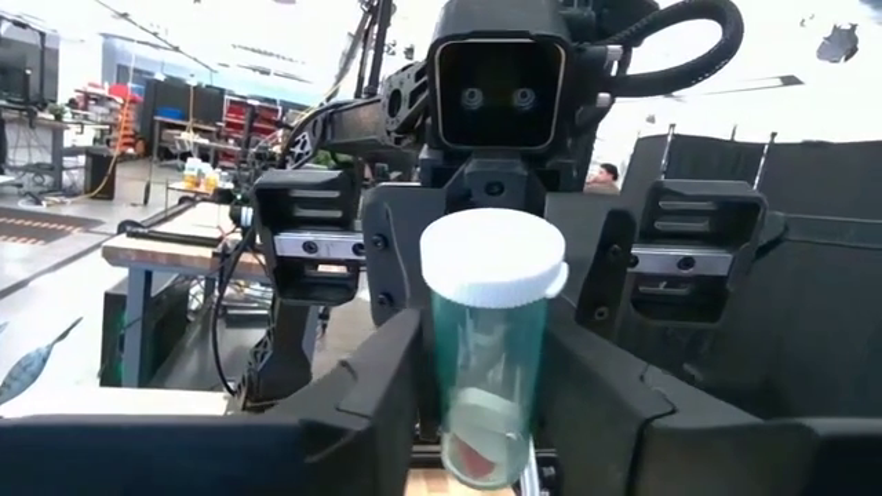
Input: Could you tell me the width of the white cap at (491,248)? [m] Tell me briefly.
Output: 0.026 meters or so.
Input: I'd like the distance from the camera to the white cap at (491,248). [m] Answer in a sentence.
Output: The camera is 0.084 meters from the white cap at (491,248).
